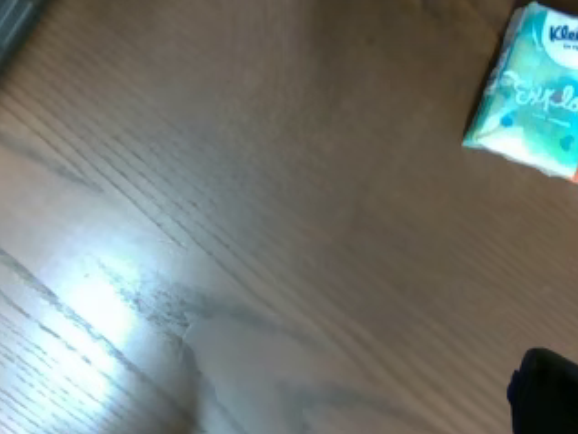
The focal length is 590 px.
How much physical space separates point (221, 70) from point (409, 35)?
0.332ft

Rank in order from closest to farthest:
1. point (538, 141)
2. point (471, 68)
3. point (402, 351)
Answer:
point (538, 141), point (471, 68), point (402, 351)

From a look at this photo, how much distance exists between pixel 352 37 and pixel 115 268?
7.17 inches

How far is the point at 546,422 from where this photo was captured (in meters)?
0.093

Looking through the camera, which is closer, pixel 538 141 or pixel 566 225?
pixel 538 141

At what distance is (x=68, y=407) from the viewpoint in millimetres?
341

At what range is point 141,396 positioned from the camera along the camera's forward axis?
1.124ft

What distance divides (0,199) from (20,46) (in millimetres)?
87

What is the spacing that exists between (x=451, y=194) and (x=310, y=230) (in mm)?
78

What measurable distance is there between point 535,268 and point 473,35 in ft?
0.430

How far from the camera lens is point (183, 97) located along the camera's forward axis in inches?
12.41

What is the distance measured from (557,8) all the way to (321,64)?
4.93 inches

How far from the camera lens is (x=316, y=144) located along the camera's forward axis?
0.324 m

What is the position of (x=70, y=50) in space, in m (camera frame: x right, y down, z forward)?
(-0.120, -0.091, 0.307)

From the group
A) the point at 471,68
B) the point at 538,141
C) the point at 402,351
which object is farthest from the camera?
the point at 402,351

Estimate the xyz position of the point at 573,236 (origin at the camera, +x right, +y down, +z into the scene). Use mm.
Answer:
(152, 10, 340)

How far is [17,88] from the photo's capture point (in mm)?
309

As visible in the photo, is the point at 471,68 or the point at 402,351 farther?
the point at 402,351

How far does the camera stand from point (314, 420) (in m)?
0.350

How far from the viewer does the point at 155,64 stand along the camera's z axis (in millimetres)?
312

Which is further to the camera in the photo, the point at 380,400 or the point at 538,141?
the point at 380,400

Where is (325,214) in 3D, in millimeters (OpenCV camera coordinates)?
(19, -2, 330)

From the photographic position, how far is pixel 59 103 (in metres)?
0.312
